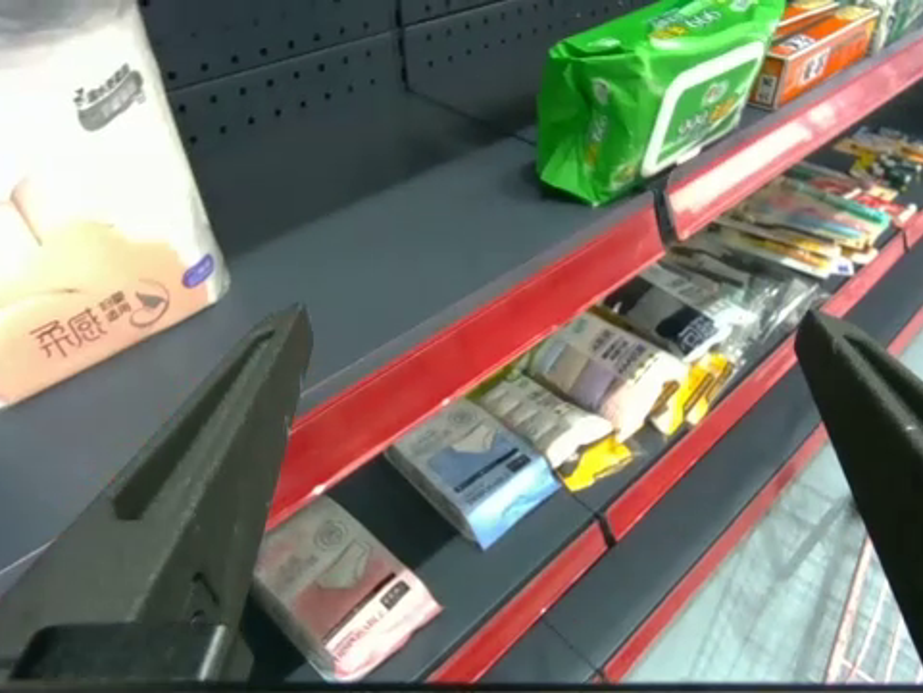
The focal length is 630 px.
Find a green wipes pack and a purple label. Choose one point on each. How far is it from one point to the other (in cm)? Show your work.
Green wipes pack: pixel (650, 77), depth ≈ 36.1 cm
Purple label: pixel (193, 278), depth ≈ 34.4 cm
Offset in the image plane ≈ 27.9 cm
Depth offset = 36.1 − 34.4 = 1.7 cm
Straight-line distance = √(offset in the image plane² + depth offset²) = √(27.9² + 1.7²) = 28.0 cm
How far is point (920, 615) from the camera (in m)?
0.10
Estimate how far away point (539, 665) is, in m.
0.96
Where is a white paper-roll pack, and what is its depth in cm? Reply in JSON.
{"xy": [60, 256], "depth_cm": 29.2}
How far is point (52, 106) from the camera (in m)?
0.26
